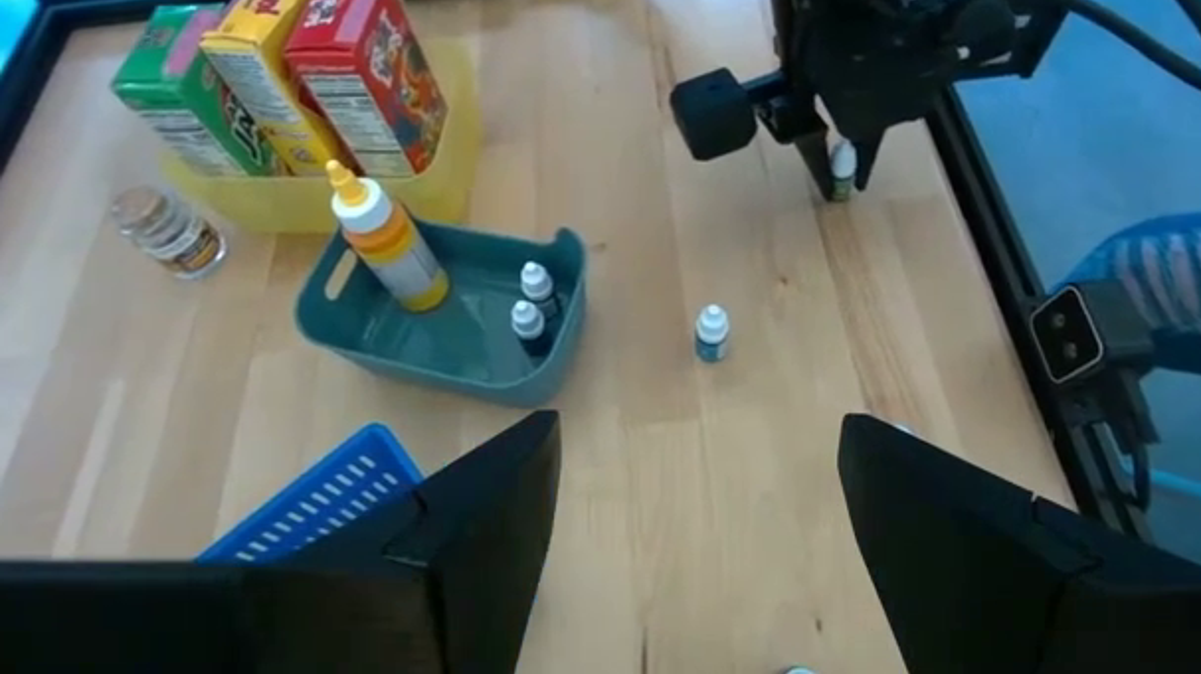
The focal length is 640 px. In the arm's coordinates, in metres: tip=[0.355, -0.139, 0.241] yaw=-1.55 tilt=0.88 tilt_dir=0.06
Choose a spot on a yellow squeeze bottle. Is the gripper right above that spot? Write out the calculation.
Yellow squeeze bottle: pixel (380, 230)
Where the gripper would land: (686, 614)
Error right in the image ≈ -0.158 m
Error up in the image ≈ 0.182 m
Image right, in the arm's axes = (cos(yaw), sin(yaw)) = (cos(-1.55), sin(-1.55)) = (0.021, -1.000)
Image up, in the arm's axes = (-sin(yaw), cos(yaw)) = (1.000, 0.021)
Move = error right × image right + error up × image up = -0.158 × (0.021, -1.000) + 0.182 × (1.000, 0.021) = (0.179, 0.162) m
New position = tip + move = (0.355, -0.139) + (0.179, 0.162) = (0.534, 0.023) m
Length of the move = √(0.179² + 0.162²) = 0.241 m
Lined up (within 0.02 m)? 0.241 ≥ 0.02, so no
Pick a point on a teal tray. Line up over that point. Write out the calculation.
Teal tray: pixel (446, 348)
Where the gripper would land: (686, 614)
Error right in the image ≈ -0.144 m
Error up in the image ≈ 0.153 m
Image right, in the arm's axes = (cos(yaw), sin(yaw)) = (cos(-1.55), sin(-1.55)) = (0.021, -1.000)
Image up, in the arm's axes = (-sin(yaw), cos(yaw)) = (1.000, 0.021)
Move = error right × image right + error up × image up = -0.144 × (0.021, -1.000) + 0.153 × (1.000, 0.021) = (0.150, 0.147) m
New position = tip + move = (0.355, -0.139) + (0.150, 0.147) = (0.505, 0.008) m
Length of the move = √(0.150² + 0.147²) = 0.210 m
Already lined up (within 0.02 m)? 0.210 ≥ 0.02, so no
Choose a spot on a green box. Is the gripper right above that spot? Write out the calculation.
Green box: pixel (169, 85)
Where the gripper would land: (686, 614)
Error right in the image ≈ -0.280 m
Error up in the image ≈ 0.259 m
Image right, in the arm's axes = (cos(yaw), sin(yaw)) = (cos(-1.55), sin(-1.55)) = (0.021, -1.000)
Image up, in the arm's axes = (-sin(yaw), cos(yaw)) = (1.000, 0.021)
Move = error right × image right + error up × image up = -0.280 × (0.021, -1.000) + 0.259 × (1.000, 0.021) = (0.253, 0.285) m
New position = tip + move = (0.355, -0.139) + (0.253, 0.285) = (0.608, 0.146) m
Length of the move = √(0.253² + 0.285²) = 0.381 m
Lined up (within 0.02 m)? 0.381 ≥ 0.02, so no
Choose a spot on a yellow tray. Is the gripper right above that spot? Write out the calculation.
Yellow tray: pixel (279, 204)
Where the gripper would land: (686, 614)
Error right in the image ≈ -0.258 m
Error up in the image ≈ 0.244 m
Image right, in the arm's axes = (cos(yaw), sin(yaw)) = (cos(-1.55), sin(-1.55)) = (0.021, -1.000)
Image up, in the arm's axes = (-sin(yaw), cos(yaw)) = (1.000, 0.021)
Move = error right × image right + error up × image up = -0.258 × (0.021, -1.000) + 0.244 × (1.000, 0.021) = (0.239, 0.263) m
New position = tip + move = (0.355, -0.139) + (0.239, 0.263) = (0.594, 0.124) m
Length of the move = √(0.239² + 0.263²) = 0.355 m
Lined up (within 0.02 m)? 0.355 ≥ 0.02, so no
